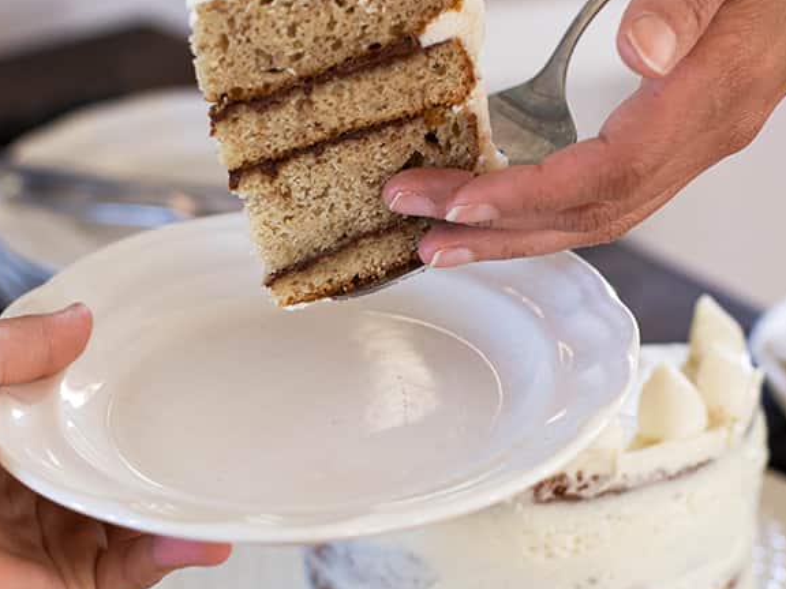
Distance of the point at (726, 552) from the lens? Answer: 77.4 centimetres.
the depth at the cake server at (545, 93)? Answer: 76.9 centimetres.
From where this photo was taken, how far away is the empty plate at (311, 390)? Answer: 72.6 centimetres.
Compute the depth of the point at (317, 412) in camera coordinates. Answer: 71.4 centimetres.
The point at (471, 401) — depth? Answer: 70.7 centimetres.
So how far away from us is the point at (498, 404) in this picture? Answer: 70.1 centimetres.
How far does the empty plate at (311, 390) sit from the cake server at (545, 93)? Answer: 12.3 centimetres.
